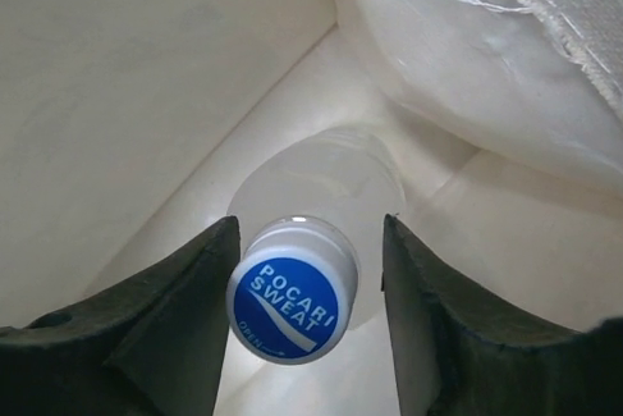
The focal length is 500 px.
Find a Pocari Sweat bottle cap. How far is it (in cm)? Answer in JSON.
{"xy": [293, 286], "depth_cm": 11.8}
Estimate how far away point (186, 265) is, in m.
0.104
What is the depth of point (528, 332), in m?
0.067
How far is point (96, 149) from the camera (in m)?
0.216
